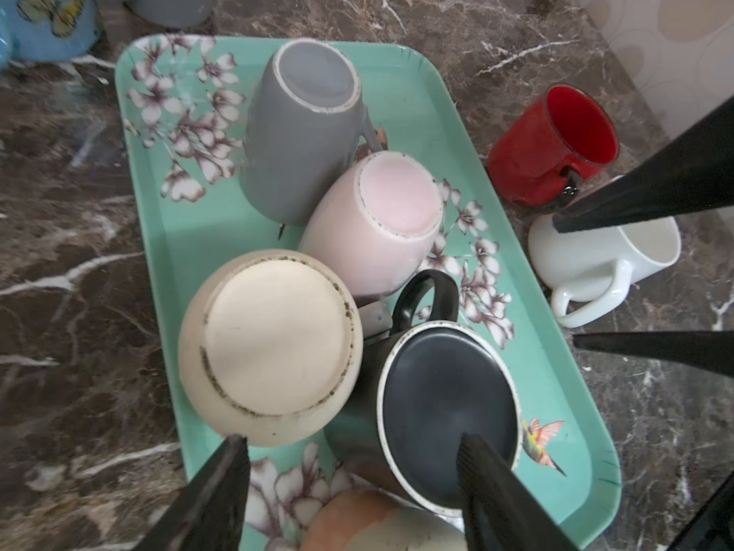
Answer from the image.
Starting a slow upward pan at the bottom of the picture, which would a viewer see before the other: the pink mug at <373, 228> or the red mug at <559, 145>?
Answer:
the pink mug
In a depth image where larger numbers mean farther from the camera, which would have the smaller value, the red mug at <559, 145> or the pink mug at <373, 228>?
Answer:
the pink mug
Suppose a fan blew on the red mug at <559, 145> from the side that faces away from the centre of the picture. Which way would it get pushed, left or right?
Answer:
left
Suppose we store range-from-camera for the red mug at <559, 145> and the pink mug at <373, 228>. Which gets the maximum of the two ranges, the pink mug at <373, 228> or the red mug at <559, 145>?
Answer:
the red mug
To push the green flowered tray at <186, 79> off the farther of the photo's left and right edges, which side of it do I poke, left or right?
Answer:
left
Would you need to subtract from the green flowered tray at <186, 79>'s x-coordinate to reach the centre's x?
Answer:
no
